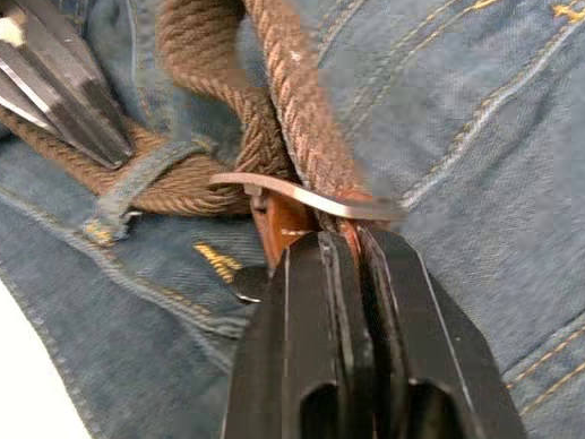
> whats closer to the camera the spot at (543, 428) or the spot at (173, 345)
The spot at (543, 428)
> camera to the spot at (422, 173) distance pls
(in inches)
About 5.2 inches
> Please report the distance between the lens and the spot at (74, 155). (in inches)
About 6.4 inches
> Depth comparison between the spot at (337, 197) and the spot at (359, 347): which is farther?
The spot at (337, 197)
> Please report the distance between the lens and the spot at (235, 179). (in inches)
About 4.1 inches
